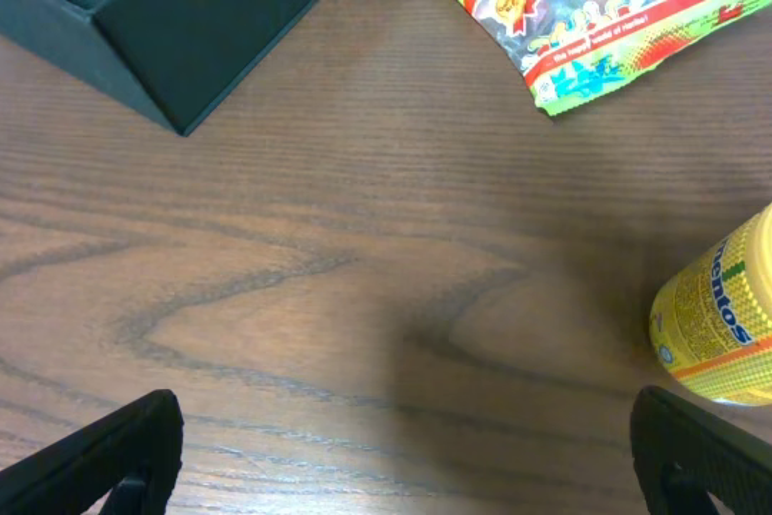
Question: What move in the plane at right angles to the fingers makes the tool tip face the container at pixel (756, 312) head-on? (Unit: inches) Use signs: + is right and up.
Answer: 4.0, 0.1

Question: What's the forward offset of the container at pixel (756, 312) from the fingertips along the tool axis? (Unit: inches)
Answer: 1.6

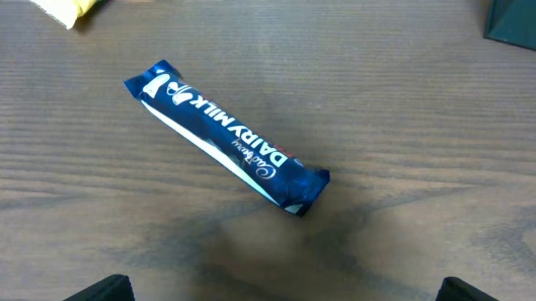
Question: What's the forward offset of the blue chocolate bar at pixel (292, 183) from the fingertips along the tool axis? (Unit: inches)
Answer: 3.9

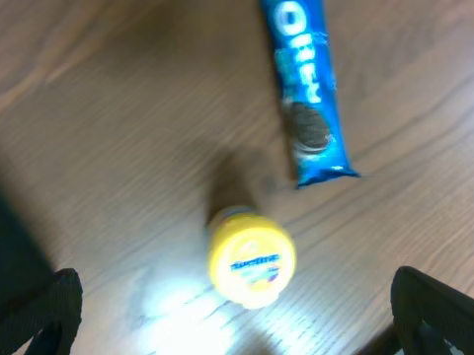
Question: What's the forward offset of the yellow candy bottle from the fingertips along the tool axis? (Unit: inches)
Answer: 3.7

